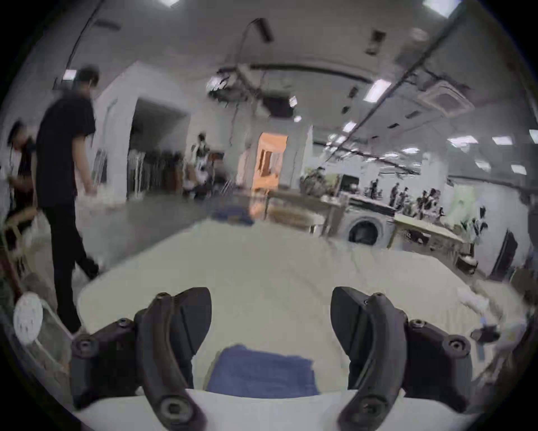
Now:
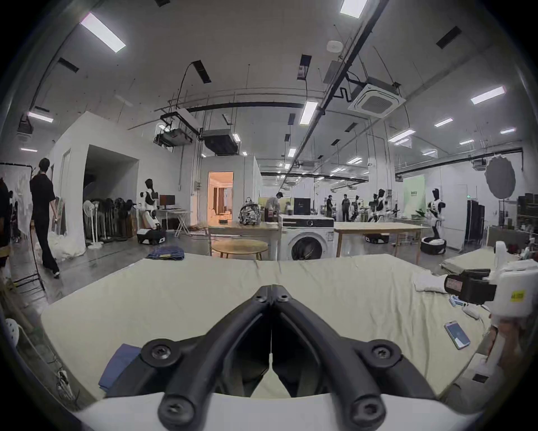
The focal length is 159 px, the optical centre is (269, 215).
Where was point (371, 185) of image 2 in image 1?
[422, 180]
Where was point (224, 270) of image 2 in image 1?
[301, 242]
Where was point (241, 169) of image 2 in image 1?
[296, 135]
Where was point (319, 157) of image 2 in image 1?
[374, 137]
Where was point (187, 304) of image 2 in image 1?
[278, 280]
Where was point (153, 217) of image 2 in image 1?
[202, 172]
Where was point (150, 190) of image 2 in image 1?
[202, 144]
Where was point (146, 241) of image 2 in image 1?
[192, 195]
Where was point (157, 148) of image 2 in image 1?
[210, 102]
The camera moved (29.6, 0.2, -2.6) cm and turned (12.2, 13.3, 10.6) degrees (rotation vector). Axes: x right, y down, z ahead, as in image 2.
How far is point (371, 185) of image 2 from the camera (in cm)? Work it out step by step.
Same point in image 1: (422, 180)
Lens distortion: too large to triangulate
Depth by eye ~ 625.6 cm
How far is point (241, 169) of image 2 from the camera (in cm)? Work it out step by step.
Same point in image 1: (296, 135)
Lens distortion: too large to triangulate
Depth by eye ~ 655.2 cm
